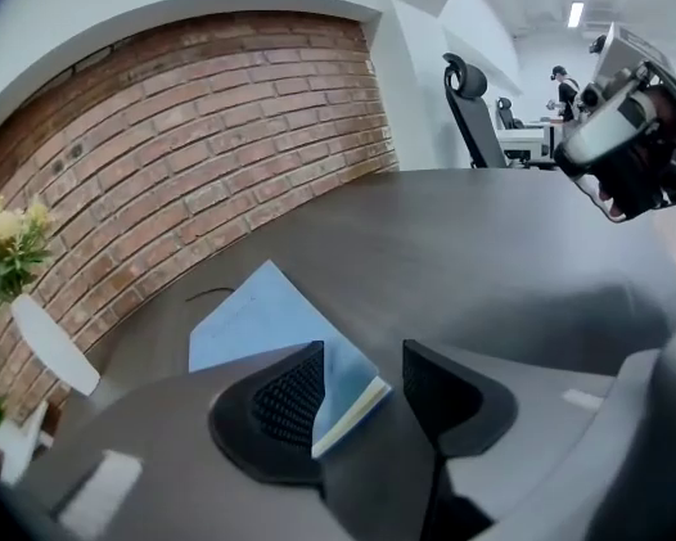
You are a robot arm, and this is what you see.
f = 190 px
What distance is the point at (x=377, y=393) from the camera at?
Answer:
I'd say 11.5 cm.
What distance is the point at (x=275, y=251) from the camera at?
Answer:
I'd say 37.5 cm.
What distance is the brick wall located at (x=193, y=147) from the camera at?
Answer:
I'd say 39.5 cm.
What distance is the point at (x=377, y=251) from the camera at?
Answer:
I'd say 25.7 cm.
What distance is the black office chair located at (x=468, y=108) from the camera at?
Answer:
I'd say 45.3 cm.
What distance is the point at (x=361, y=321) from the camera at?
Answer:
I'd say 17.5 cm.
